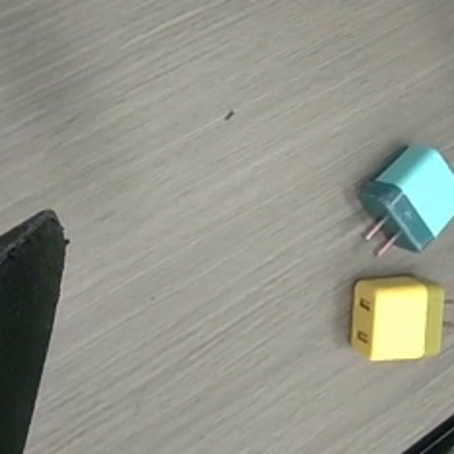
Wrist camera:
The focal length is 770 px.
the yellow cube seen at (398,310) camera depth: 0.41 m.
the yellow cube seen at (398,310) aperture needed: 0.05 m.
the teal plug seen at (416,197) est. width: 0.06 m.
